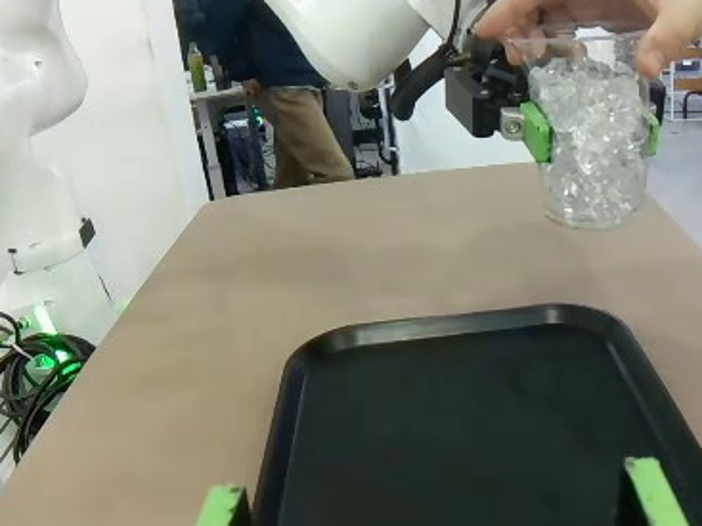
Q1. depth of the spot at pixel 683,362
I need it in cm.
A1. 44.3 cm

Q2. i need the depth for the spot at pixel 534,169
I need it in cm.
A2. 91.5 cm

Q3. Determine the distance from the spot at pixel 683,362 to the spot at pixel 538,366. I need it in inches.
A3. 4.1 in

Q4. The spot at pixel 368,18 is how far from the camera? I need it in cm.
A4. 56.2 cm

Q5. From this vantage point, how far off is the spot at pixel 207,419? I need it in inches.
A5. 19.0 in

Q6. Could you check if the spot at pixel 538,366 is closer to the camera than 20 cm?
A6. no

